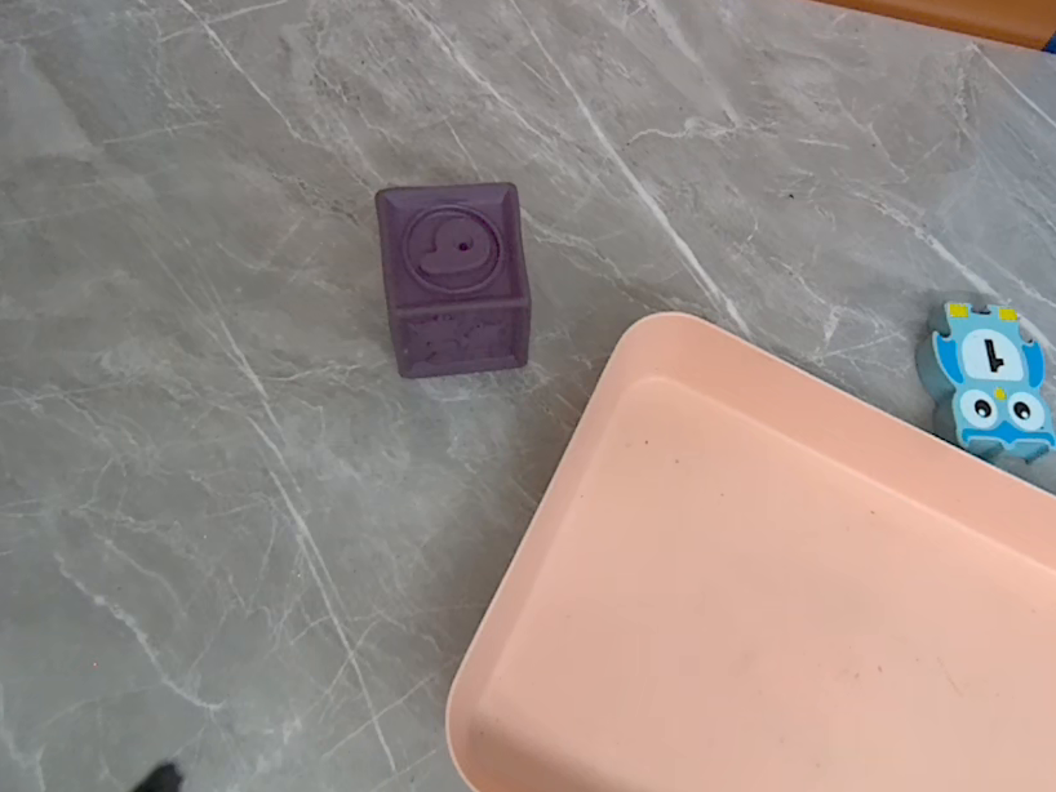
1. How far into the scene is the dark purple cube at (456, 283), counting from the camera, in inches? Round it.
Looks like 13 in.
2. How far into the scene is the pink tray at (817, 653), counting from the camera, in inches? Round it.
Looks like 14 in.
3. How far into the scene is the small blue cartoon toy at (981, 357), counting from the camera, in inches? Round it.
Looks like 16 in.
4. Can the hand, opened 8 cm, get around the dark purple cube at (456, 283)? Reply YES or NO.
YES
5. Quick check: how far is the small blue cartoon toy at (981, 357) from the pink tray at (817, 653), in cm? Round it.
Around 15 cm, point to point.
